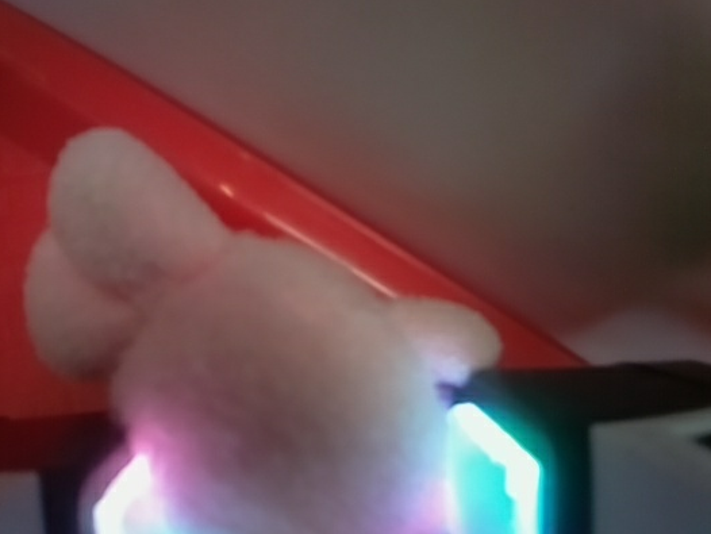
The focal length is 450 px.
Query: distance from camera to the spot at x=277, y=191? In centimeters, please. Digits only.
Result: 7.7
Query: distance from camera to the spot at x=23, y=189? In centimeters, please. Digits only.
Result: 7.7
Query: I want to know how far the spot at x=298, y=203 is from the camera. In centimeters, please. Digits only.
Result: 7.8
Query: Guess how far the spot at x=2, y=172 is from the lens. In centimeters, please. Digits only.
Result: 7.7
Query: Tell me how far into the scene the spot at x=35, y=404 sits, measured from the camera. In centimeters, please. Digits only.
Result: 6.9
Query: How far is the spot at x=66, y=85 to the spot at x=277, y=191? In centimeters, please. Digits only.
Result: 4.1
